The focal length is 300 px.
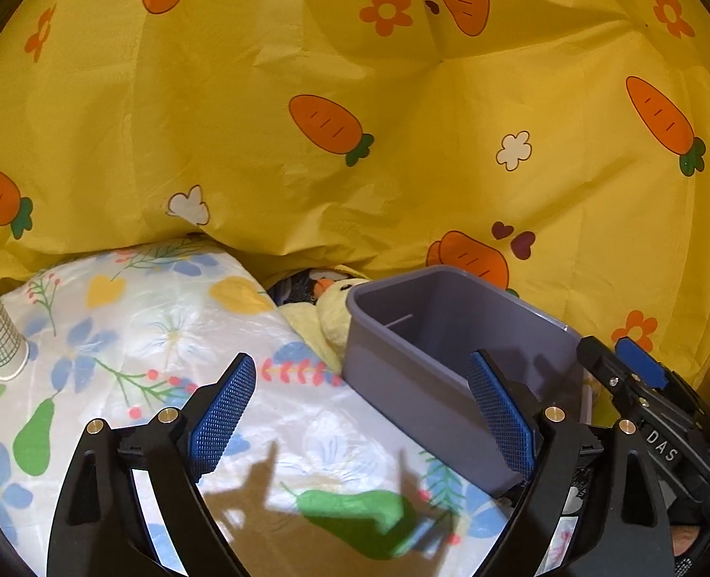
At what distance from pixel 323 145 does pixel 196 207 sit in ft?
0.75

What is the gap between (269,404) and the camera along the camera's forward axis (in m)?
0.23

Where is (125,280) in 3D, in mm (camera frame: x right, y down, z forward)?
(-285, -7, 279)

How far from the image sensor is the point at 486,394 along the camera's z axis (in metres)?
0.09

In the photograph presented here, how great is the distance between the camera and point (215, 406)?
8.1 cm

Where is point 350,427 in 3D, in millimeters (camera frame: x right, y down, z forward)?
(-4, 116, 224)

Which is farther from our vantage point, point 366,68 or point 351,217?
point 351,217

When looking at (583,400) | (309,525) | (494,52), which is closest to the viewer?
(309,525)

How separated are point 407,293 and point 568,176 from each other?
0.985ft

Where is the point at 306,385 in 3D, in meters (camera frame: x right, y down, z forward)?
(-0.044, 0.089, 0.253)

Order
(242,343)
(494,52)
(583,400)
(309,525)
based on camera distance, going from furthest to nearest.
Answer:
(494,52) → (242,343) → (583,400) → (309,525)

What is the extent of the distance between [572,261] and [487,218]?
15.7cm

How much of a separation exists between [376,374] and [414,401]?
40 mm

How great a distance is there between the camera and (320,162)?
44.9 centimetres

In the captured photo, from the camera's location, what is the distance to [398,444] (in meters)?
0.22

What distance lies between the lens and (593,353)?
12.7cm

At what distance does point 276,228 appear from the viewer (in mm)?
457

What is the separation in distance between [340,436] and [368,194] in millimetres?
430

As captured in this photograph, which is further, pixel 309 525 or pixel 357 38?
pixel 357 38

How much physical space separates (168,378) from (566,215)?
0.54 m

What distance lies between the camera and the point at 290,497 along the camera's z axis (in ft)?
0.54

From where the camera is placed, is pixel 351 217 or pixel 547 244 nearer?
pixel 547 244

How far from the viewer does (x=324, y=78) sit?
0.36 meters
